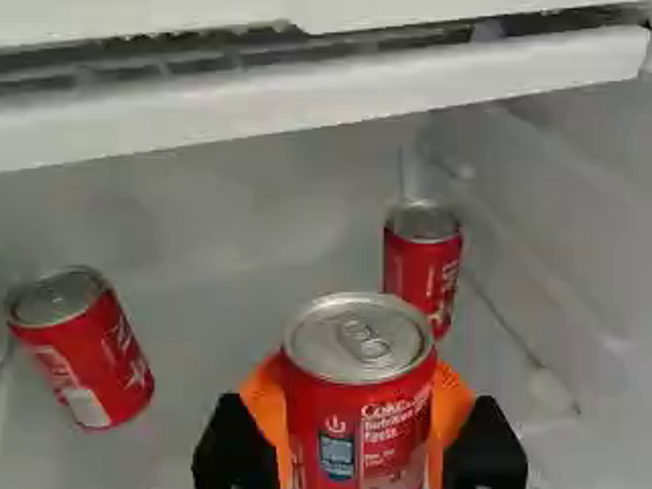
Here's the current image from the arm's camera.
Of the spot at pixel column 29, row 141 and the can at column 362, row 479, the camera is farther from the can at column 362, row 479.
Compared with the spot at pixel column 583, row 80, the spot at pixel column 167, row 441 is farther from the lens by 16.3 centimetres.
Measured from the camera, the spot at pixel column 275, row 236 is 48.6 centimetres away.
The distance from the camera to the spot at pixel column 502, row 232 is 36.8 centimetres.
